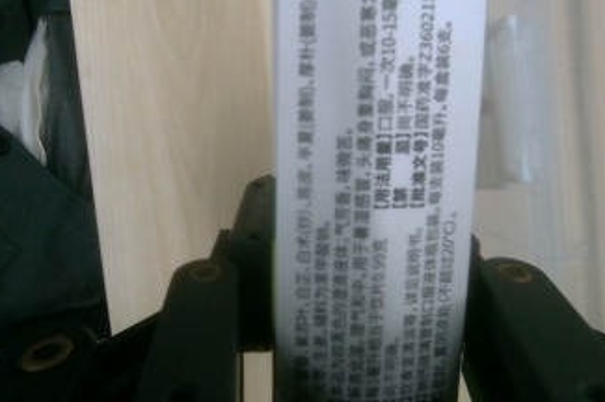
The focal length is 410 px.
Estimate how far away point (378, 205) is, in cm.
6.4
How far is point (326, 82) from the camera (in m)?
0.060
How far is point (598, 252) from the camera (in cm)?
26.6
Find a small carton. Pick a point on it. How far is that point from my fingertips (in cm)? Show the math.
Where the fingertips would meet: pixel (328, 209), depth ≈ 11.2 cm
Small carton: pixel (380, 170), depth ≈ 6.3 cm
Ahead = object depth - fingertip depth = 6.3 - 11.2 = -4.9 cm
Right of the fingertips ≈ 0.4 cm
Down from the fingertips ≈ -1.0 cm
Straight-line distance = √(ahead² + right² + down²) = √((-4.9)² + 0.4² + (-1.0)²) = 5.0 cm
